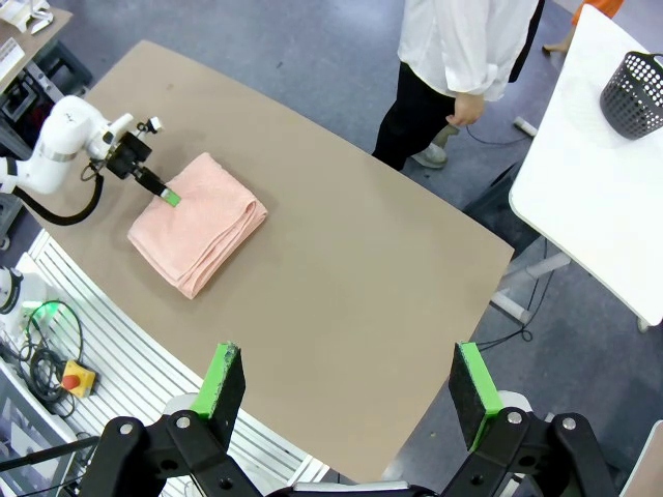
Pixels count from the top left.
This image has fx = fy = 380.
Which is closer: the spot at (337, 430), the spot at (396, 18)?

spot at (337, 430)

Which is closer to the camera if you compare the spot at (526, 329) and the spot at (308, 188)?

spot at (308, 188)

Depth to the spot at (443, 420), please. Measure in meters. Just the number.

1.53

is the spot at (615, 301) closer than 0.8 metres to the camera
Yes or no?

no

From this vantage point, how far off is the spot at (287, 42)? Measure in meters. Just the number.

1.98

